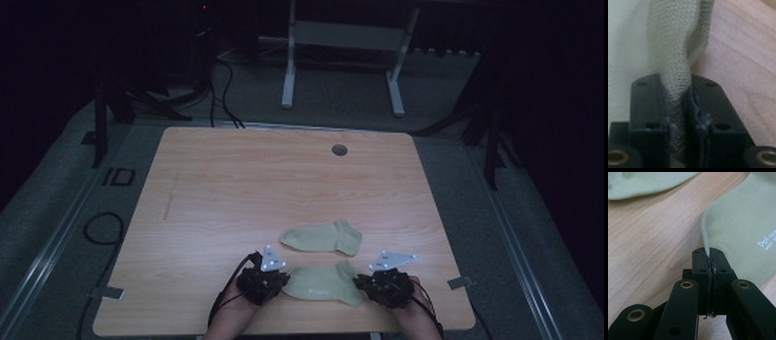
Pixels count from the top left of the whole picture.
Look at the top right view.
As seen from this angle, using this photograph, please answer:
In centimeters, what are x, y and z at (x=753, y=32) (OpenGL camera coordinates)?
(2.3, 2.0, -13.6)

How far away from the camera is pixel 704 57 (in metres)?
0.131

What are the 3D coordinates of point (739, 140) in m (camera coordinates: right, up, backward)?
(0.010, -0.012, -0.074)

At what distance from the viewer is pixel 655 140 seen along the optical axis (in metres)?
0.073

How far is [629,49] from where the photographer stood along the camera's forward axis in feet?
0.337

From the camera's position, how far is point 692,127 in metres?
0.083

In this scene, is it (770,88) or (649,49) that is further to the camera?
(770,88)

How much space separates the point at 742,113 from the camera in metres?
0.123

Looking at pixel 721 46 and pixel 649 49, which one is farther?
pixel 721 46

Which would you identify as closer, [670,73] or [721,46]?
[670,73]

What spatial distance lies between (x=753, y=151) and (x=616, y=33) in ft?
0.218

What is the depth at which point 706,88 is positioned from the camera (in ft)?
0.296

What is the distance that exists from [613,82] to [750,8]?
68 millimetres

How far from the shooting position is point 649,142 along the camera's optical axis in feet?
0.241

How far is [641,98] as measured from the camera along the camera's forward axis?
86mm

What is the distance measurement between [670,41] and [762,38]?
5.6 centimetres

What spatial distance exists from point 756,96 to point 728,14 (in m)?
0.035
